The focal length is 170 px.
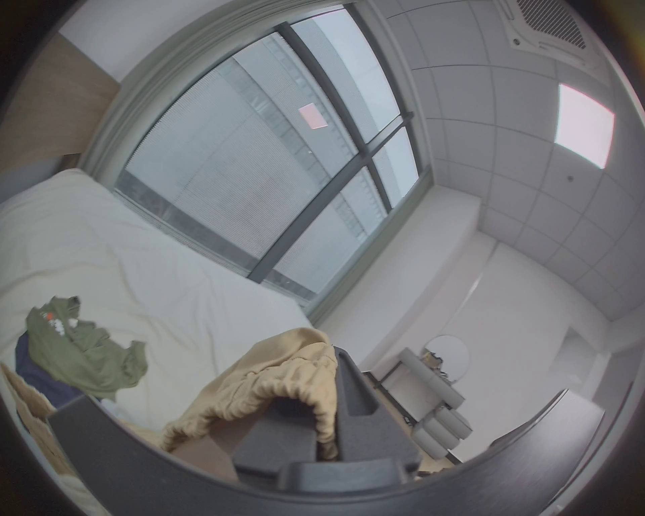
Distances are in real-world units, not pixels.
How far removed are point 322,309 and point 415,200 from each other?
6.556ft

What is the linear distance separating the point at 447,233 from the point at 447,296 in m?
0.932

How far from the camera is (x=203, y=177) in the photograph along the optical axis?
41.17 inches

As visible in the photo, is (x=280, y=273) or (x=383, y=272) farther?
(x=383, y=272)

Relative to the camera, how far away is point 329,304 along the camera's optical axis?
217.0cm

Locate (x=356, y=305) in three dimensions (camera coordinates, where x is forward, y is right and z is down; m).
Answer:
(2.158, 0.444, 0.599)

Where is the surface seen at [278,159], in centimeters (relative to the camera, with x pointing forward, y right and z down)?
(129.4, -36.3, -82.1)

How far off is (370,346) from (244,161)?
2.214 meters

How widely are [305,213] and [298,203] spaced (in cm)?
11.8

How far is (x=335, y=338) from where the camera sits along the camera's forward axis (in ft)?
6.878

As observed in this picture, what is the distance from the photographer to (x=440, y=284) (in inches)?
85.69

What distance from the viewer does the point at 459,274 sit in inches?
85.74

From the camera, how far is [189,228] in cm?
114.7

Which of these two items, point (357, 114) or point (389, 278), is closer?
point (357, 114)

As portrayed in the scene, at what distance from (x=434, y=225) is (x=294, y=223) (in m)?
1.823

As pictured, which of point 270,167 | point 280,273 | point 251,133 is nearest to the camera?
point 251,133

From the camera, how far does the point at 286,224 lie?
5.388 feet

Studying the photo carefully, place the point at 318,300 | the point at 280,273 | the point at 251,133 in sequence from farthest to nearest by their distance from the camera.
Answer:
1. the point at 318,300
2. the point at 280,273
3. the point at 251,133

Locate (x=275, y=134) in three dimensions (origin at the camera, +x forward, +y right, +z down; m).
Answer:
(1.180, -0.372, -0.988)

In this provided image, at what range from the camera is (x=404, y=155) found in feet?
6.485

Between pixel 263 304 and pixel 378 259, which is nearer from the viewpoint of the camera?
pixel 263 304

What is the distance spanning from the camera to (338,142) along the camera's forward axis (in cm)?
150.1

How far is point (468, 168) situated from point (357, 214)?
1.573 m
